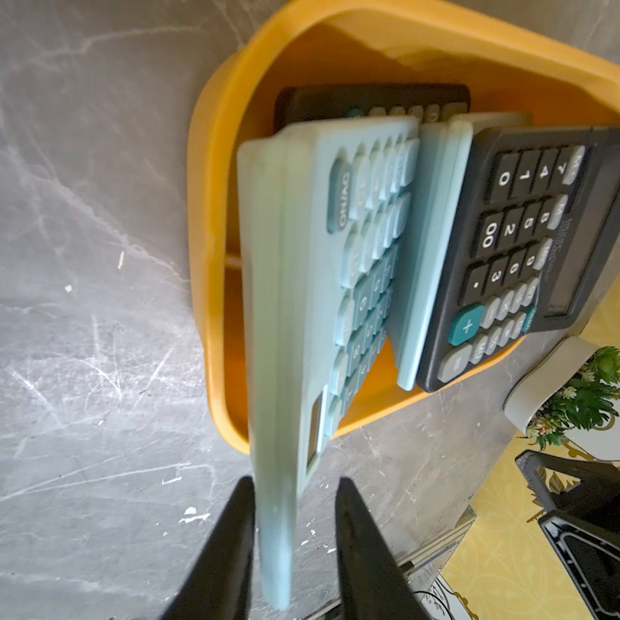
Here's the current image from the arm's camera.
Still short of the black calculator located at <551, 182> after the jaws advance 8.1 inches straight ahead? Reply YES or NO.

NO.

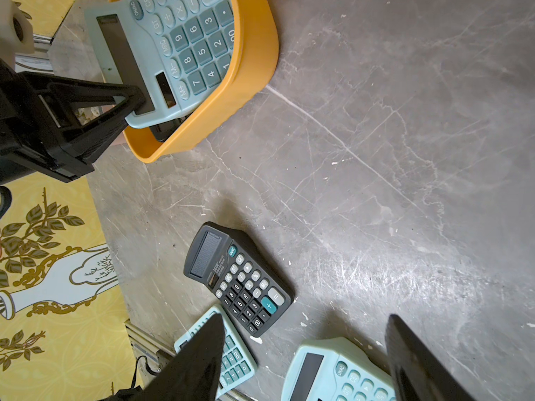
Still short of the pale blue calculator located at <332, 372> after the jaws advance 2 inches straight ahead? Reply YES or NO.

YES.

